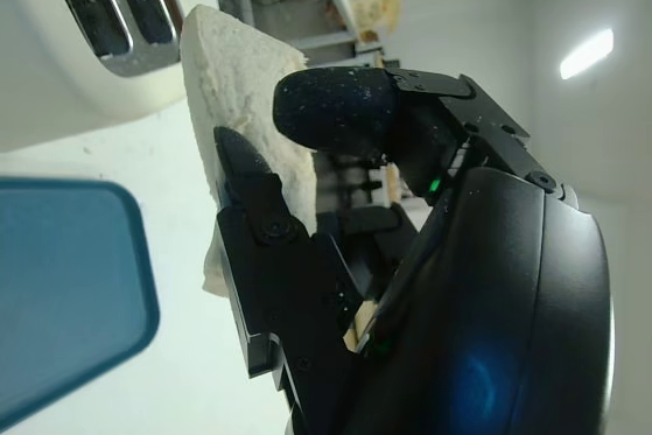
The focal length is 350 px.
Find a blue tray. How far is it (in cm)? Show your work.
Location: (78, 306)
Edges: (79, 181), (79, 385)
Span in the image = 385 − 181 = 204 px
Physical span ≈ 17.7 cm
Depth = focal length × physical span / span in the image = 350 × 17.7 / 204 = 30.4 cm
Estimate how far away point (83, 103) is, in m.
0.161
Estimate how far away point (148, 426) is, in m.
0.369
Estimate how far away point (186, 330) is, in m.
0.433
